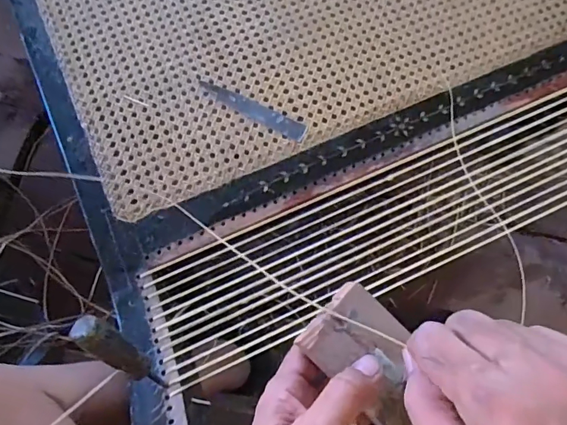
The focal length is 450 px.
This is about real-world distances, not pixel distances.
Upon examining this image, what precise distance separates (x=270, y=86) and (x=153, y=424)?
15.15 inches

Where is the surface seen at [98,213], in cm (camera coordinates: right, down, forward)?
(-20.3, 0.2, 50.0)

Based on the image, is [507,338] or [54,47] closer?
[507,338]

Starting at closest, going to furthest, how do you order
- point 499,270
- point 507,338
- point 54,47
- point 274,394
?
point 507,338, point 274,394, point 54,47, point 499,270

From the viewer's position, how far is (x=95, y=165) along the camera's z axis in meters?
0.520

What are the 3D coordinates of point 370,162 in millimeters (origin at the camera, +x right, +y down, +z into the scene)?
(101, -58, 528)

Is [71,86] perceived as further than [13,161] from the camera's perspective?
No

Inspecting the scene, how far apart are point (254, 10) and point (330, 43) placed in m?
0.109

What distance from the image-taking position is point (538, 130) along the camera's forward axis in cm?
52.5

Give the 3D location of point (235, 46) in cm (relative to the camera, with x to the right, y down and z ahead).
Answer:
(-6.1, -20.9, 57.1)

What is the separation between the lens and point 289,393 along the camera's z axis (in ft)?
0.920

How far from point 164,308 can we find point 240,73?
0.293 m

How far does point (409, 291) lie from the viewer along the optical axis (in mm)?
831

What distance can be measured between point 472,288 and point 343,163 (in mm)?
449

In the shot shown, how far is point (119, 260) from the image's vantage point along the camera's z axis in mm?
490

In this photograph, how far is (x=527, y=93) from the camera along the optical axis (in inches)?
21.78

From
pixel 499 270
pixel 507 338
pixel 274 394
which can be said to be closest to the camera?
pixel 507 338

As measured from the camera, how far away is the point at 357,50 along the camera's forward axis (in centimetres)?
57.2

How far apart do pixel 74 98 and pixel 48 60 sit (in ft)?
0.221

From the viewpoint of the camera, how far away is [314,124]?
54.1 centimetres

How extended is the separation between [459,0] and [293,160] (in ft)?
1.035

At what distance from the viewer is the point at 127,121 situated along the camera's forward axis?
1.760ft
